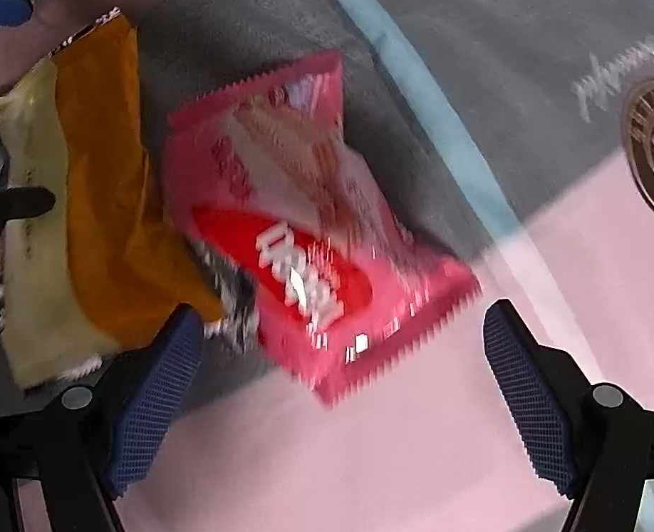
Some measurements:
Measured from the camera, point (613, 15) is 17 centimeters away.
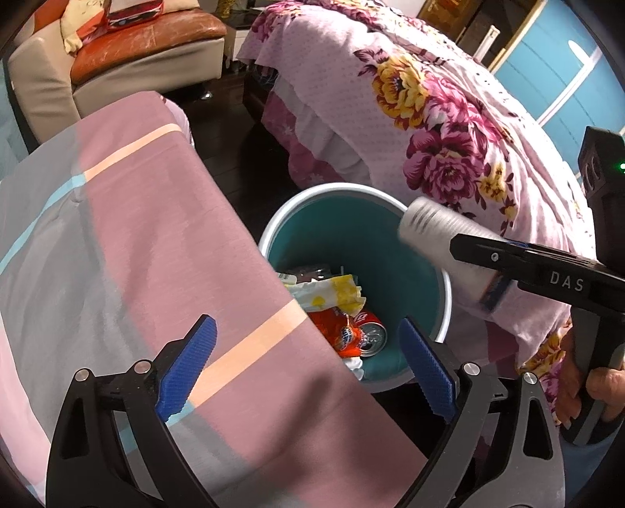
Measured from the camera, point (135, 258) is 14 centimeters away.
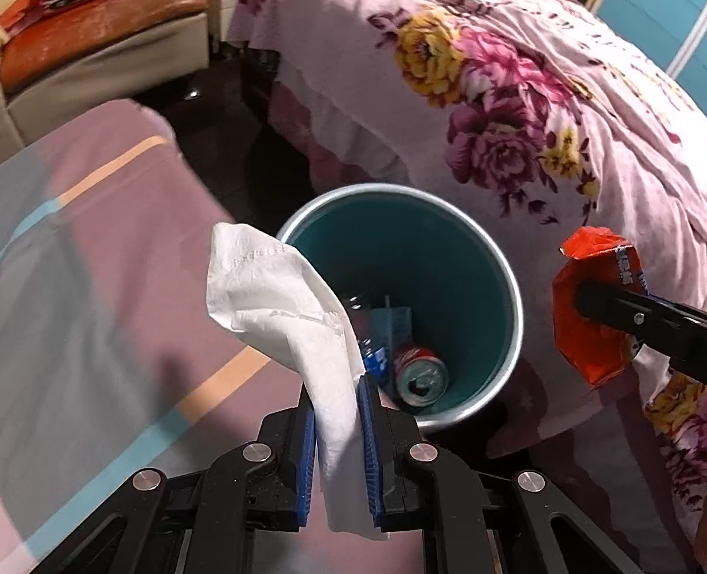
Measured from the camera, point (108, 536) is 4 centimeters away.
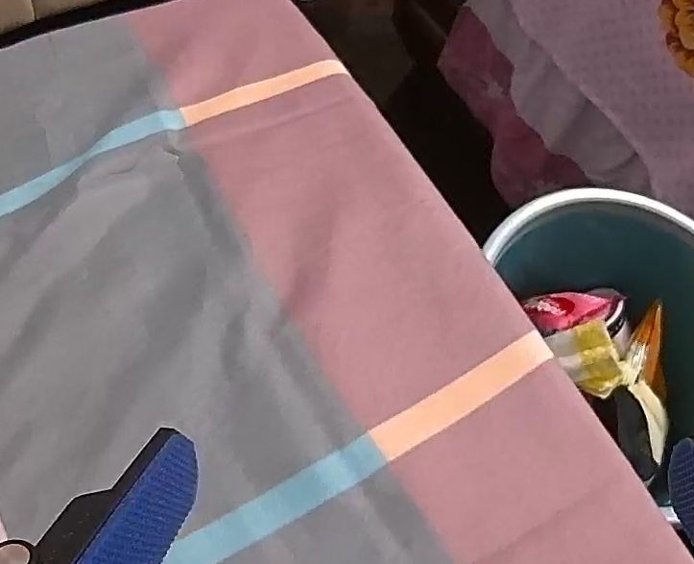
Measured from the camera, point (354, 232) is 29 centimeters away.
